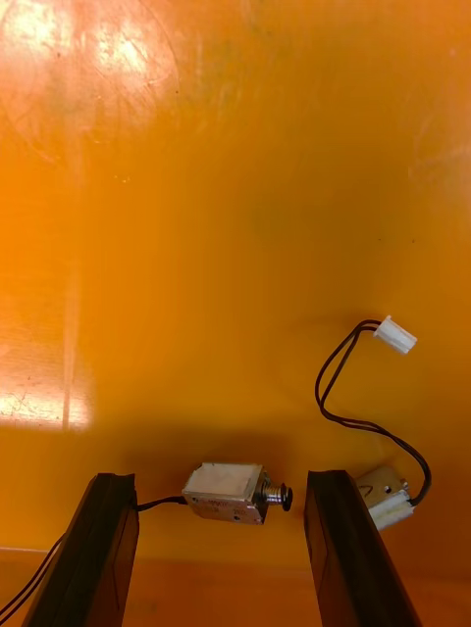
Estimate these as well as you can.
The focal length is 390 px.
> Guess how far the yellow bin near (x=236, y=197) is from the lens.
Approximately 7.8 cm.
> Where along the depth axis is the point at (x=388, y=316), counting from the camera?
Approximately 8.7 cm.
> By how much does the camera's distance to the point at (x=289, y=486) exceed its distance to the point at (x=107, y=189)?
Approximately 3.7 cm.
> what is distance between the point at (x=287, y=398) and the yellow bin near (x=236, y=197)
Approximately 5.3 cm.
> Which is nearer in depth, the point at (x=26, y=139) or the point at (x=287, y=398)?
The point at (x=26, y=139).
